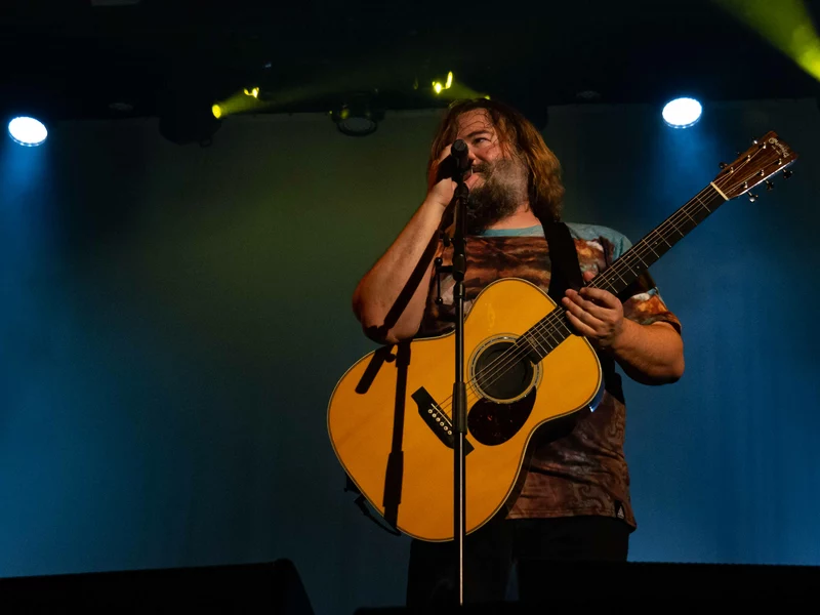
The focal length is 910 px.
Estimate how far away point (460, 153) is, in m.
2.29
